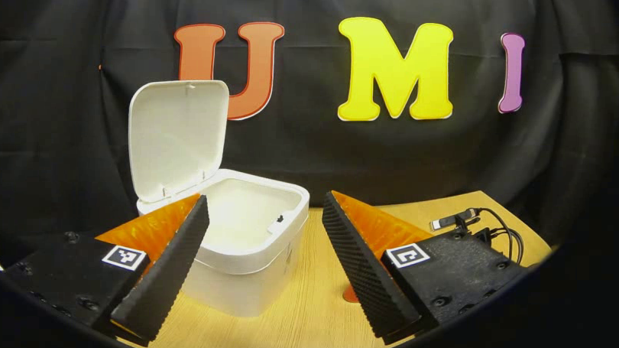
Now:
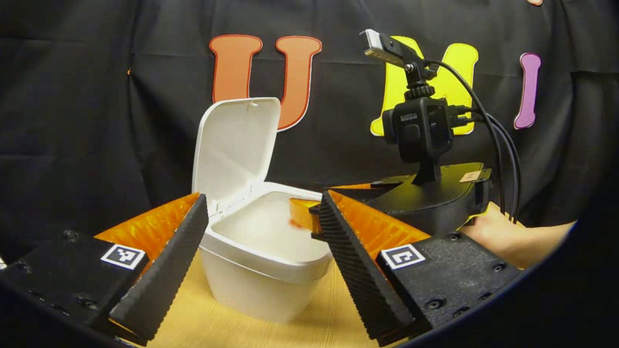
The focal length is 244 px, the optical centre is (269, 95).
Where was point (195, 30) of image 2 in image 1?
[161, 22]
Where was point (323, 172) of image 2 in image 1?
[293, 160]
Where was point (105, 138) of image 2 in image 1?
[81, 132]
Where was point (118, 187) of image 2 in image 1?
[95, 181]
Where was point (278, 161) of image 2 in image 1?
[242, 149]
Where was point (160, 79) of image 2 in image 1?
[129, 72]
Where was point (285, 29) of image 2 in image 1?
[248, 16]
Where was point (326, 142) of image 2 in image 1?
[292, 128]
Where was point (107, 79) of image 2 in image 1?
[80, 74]
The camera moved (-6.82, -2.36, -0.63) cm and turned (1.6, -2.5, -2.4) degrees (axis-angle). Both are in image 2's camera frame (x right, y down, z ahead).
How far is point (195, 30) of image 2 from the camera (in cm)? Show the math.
Match in image 1: (161, 22)
Lens distortion: too large to triangulate
Estimated depth: about 68.6 cm
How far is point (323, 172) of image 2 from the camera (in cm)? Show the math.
Match in image 1: (293, 160)
Lens distortion: too large to triangulate
Estimated depth: about 61.5 cm
